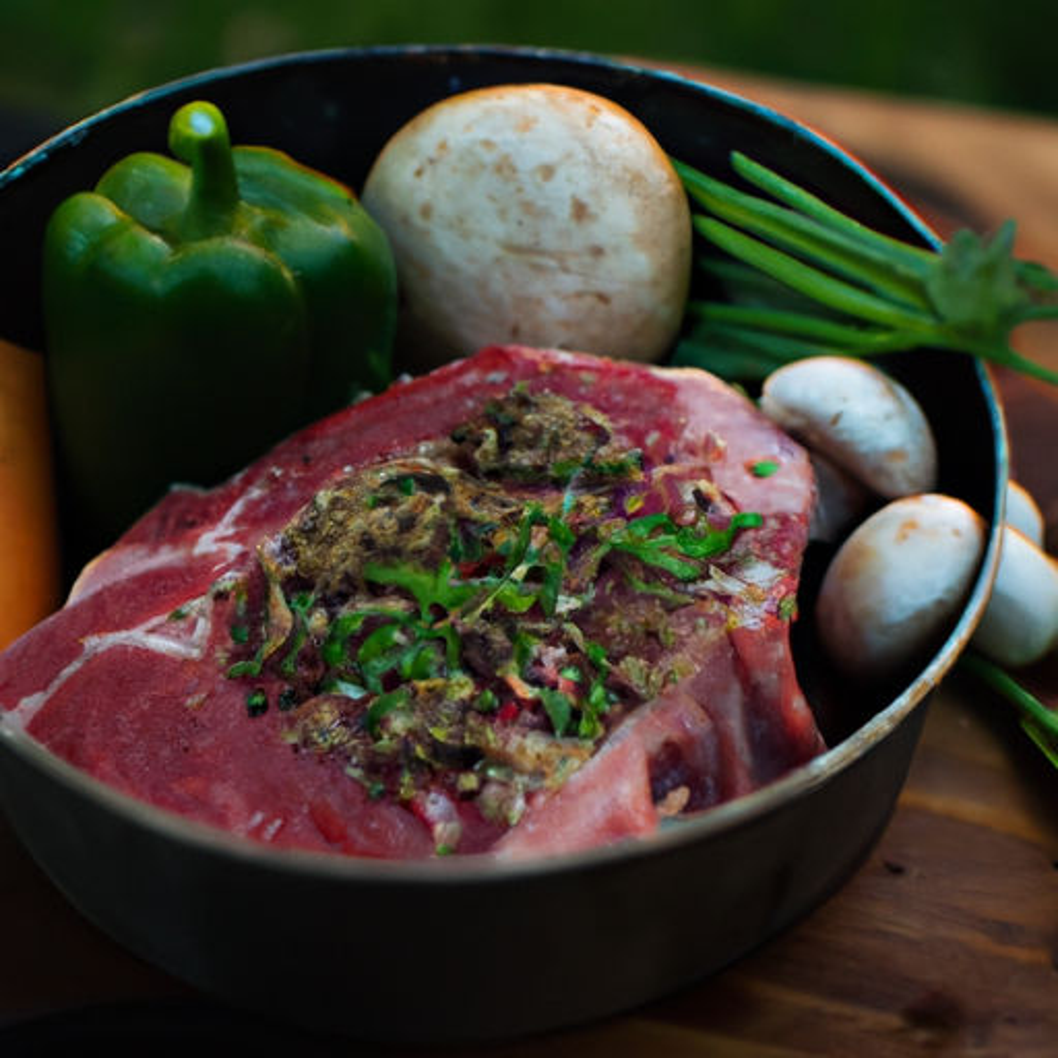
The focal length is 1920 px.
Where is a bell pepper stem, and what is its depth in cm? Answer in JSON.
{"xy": [205, 170], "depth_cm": 43.5}
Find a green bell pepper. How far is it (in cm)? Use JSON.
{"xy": [205, 315], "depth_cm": 44.7}
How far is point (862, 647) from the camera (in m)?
0.443
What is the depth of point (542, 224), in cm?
48.8
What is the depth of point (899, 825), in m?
0.439
